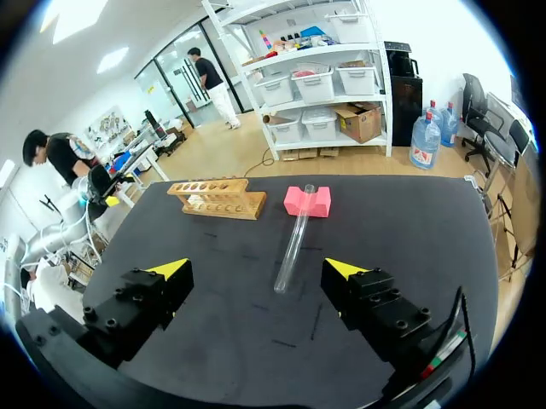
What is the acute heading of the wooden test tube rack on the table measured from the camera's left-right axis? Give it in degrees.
18
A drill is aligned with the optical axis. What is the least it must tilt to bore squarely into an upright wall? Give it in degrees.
45
